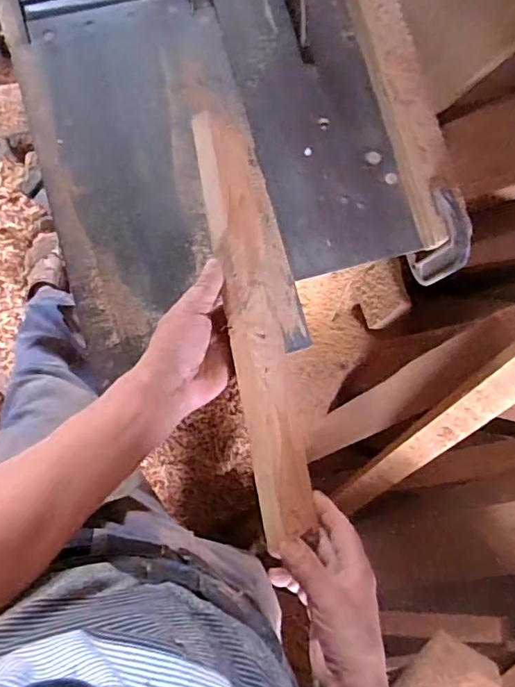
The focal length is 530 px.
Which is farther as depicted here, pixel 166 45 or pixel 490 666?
pixel 490 666

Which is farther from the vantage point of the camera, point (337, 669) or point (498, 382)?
point (498, 382)

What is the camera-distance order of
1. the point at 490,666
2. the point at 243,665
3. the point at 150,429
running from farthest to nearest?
the point at 490,666 → the point at 150,429 → the point at 243,665

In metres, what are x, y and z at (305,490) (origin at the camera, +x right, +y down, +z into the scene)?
(0.046, 0.142, 0.513)

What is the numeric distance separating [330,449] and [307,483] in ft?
1.788

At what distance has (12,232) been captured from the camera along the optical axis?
115.0cm

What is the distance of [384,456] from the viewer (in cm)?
96.4

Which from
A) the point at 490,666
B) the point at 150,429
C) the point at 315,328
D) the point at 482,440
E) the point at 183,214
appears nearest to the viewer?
the point at 150,429

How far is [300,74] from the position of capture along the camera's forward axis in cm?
69.5

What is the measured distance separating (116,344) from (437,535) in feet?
2.581

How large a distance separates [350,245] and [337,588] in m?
0.405

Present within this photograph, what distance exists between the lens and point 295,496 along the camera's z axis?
49.7 centimetres

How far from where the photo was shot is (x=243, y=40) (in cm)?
69.4

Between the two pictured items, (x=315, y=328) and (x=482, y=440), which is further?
(x=315, y=328)

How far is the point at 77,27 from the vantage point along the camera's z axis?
0.669 metres

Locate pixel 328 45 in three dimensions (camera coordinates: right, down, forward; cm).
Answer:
(9.4, -39.5, 70.4)

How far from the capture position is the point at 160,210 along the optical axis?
0.650 metres

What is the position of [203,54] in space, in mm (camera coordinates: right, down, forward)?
(-70, -369, 678)

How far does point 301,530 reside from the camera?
49.2 centimetres

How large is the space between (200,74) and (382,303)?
1.545 ft

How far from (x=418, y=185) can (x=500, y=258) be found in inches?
11.53

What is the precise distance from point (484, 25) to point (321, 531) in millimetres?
813

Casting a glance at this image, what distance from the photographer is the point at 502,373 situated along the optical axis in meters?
0.671
